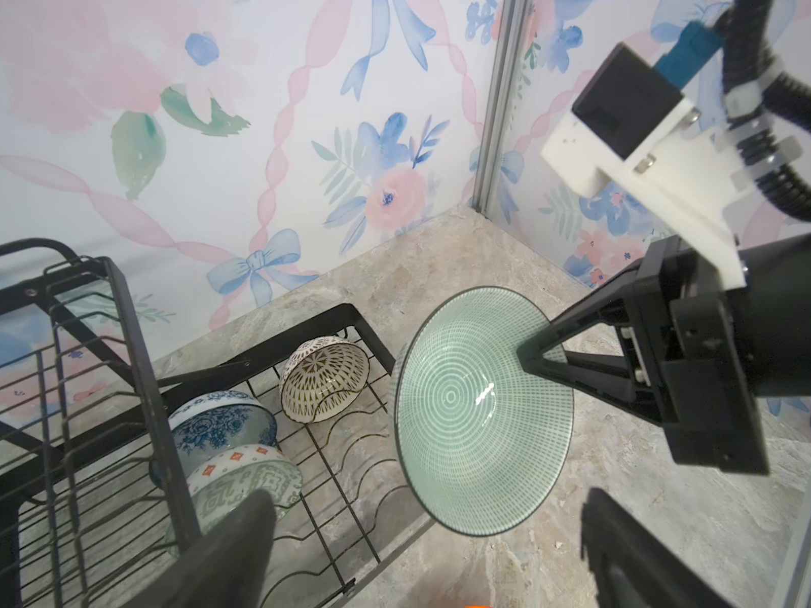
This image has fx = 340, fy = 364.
**Question:** The white-brown lattice bowl at (326, 368): still ahead of the fingertips after they advance 10 cm in the direction they face?
**Answer:** yes

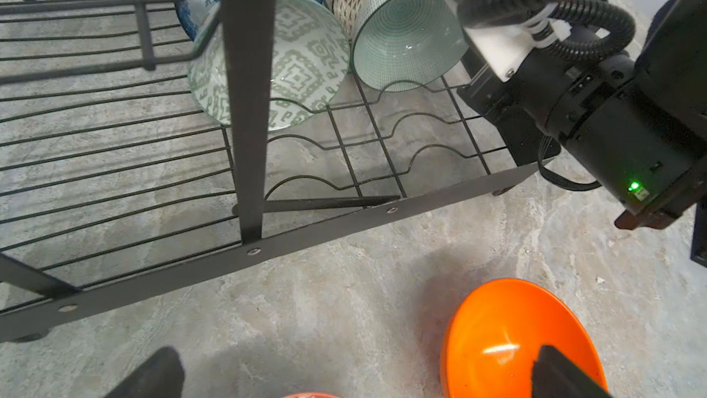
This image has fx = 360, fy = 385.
**Question:** The rack at (88, 197): still ahead of the fingertips after they advance 7 cm in the direction they face?
**Answer:** yes

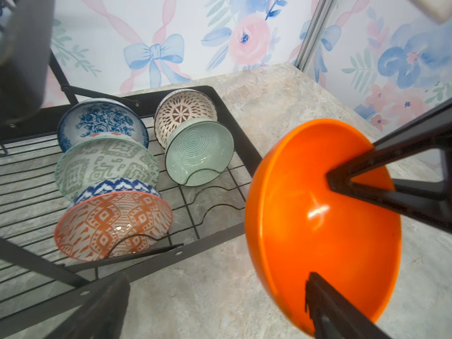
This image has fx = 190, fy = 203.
**Question:** The plain orange bowl at (313, 230): still ahead of the fingertips after they advance 10 cm in the direction they face?
**Answer:** no

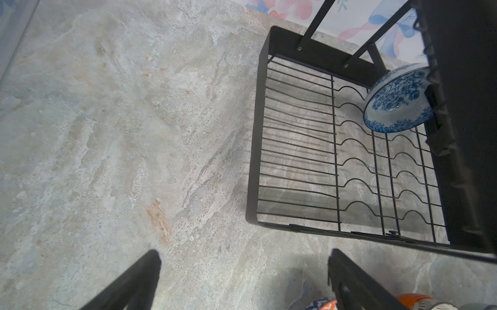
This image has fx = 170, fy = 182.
**Question:** The blue-white floral bowl at (397, 109): still ahead of the fingertips after they advance 50 cm in the direction they face?
**Answer:** no

